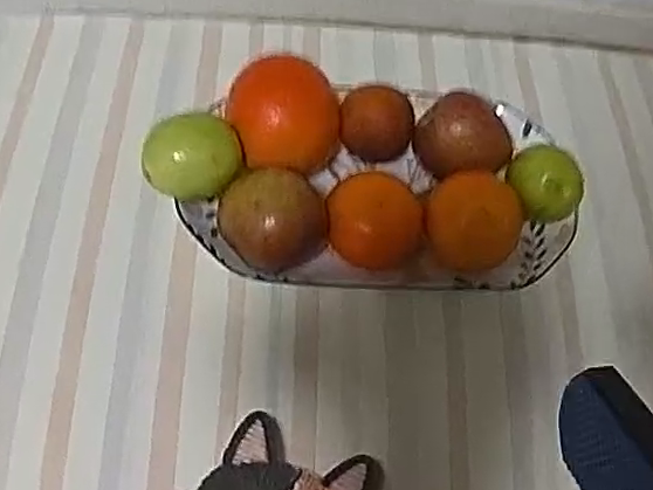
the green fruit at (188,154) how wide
6.1 centimetres
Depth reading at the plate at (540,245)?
46.1 centimetres
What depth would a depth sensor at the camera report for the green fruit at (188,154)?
42.8 centimetres
